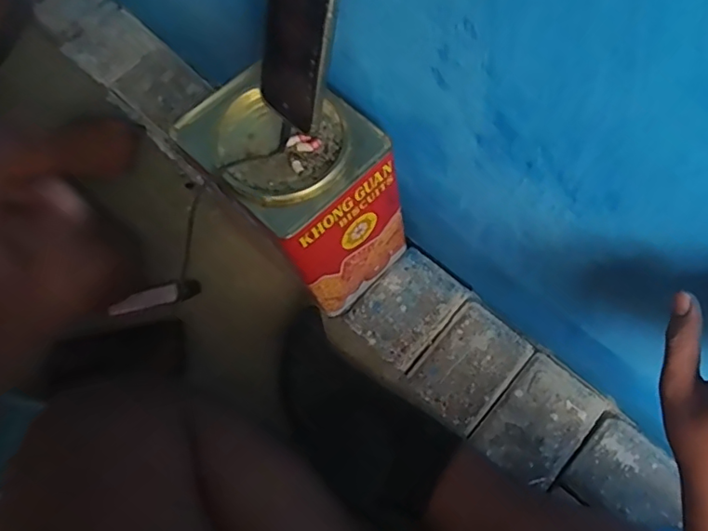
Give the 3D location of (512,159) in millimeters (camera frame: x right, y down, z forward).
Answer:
(126, -83, 417)

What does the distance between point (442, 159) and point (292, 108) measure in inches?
5.45

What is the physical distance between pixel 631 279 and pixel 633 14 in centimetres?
22.3

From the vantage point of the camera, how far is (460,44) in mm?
364

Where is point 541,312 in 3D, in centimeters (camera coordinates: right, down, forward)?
(21.7, 5.5, 59.8)

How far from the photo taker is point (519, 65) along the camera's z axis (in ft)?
1.118

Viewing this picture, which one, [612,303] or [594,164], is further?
[612,303]

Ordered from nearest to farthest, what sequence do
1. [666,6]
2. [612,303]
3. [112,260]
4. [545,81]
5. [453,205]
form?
1. [666,6]
2. [545,81]
3. [612,303]
4. [453,205]
5. [112,260]

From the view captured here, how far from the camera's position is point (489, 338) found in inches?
26.22

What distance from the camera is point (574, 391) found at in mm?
626

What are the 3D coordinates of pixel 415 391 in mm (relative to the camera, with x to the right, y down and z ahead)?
(80, 155, 662)

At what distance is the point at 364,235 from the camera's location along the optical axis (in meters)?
0.605

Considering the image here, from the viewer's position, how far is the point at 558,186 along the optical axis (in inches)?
15.32

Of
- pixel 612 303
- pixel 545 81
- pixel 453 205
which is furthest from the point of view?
pixel 453 205

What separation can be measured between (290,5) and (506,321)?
0.433 metres

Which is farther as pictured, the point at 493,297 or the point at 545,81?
the point at 493,297

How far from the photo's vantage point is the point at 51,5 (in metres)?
1.003

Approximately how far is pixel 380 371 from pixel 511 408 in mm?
165

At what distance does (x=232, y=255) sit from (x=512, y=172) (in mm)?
476

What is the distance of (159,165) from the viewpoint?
0.850 metres

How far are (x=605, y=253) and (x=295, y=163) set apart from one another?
29.7 centimetres

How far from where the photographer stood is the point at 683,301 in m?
0.315
